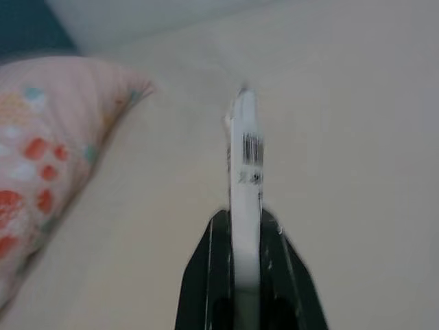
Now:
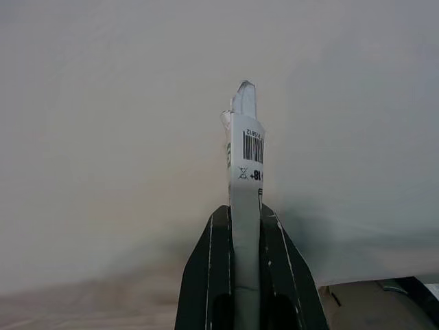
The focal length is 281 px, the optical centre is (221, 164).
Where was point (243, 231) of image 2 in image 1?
moved
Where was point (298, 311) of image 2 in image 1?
on the gripper
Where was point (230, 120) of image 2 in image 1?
moved
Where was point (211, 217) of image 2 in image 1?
on the gripper
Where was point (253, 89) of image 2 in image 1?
moved
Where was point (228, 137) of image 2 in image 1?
moved
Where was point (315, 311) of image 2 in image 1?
on the gripper
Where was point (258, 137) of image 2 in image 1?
moved
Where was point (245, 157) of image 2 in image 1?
moved
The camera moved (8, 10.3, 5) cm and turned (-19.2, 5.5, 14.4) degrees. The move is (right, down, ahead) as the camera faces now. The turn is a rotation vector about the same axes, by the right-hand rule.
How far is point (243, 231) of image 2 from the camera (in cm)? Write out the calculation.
Match in image 1: it moved, so can't triangulate
Depth ≈ 7.8 cm
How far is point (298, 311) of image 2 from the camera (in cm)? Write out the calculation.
Match in image 1: it moves with the camera, so can't triangulate
Depth ≈ 6.1 cm
